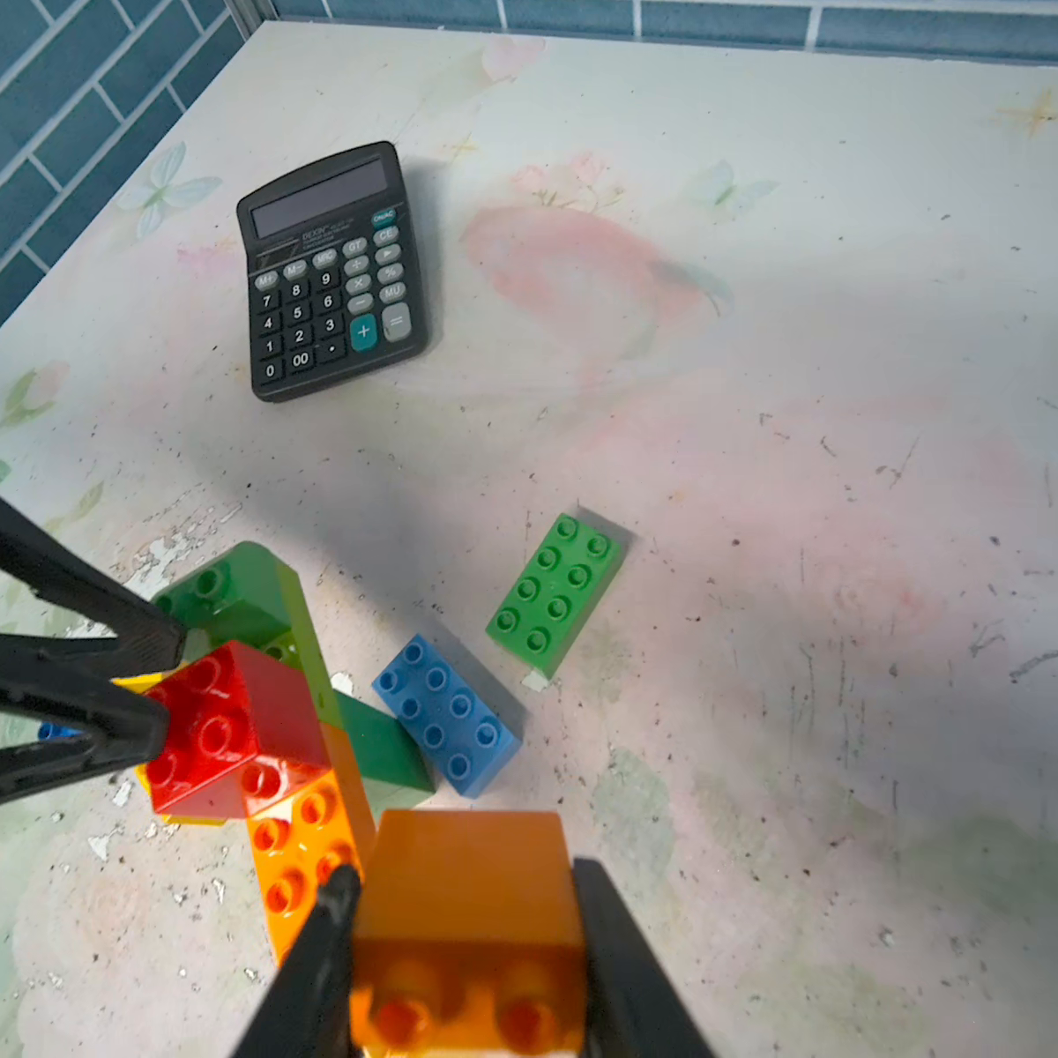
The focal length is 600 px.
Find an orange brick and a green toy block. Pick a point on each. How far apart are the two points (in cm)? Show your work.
Orange brick: at (471, 935), depth ~ 7.5 cm
Green toy block: at (559, 589), depth ~ 26.8 cm
Difference across the image ~ 5.4 cm
Depth difference = 26.8 - 7.5 = 19.3 cm
Total distance = sqrt(difference across the image**2 + depth difference**2) = sqrt(5.4**2 + 19.3**2) = 20.0 cm
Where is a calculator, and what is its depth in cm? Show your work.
Position in the image: (330, 222)
Edge pixels: (312, 162), (343, 380)
Apparent size = sqrt((343 - 312)**2 + (380 - 162)**2) = 220 px
Actual size ~ 15.3 cm
Distance from the camera = focal length * actual size / apparent size = 600 * 15.3 / 220 = 41.7 cm
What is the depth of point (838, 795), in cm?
22.6
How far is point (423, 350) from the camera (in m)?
0.378
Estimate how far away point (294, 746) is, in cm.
15.4
